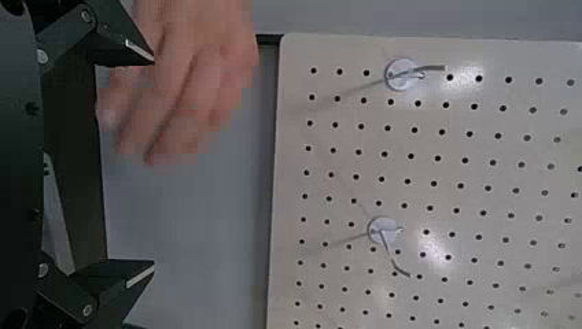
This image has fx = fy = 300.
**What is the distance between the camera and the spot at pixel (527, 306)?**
Depth: 13.6 in.

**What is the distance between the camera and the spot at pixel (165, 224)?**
Depth: 16.8 in.

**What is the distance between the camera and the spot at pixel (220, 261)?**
Depth: 16.8 in.

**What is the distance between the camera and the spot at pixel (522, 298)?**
Depth: 13.6 in.

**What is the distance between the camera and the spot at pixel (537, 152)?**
Depth: 12.4 in.

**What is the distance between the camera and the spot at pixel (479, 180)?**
Depth: 12.9 in.

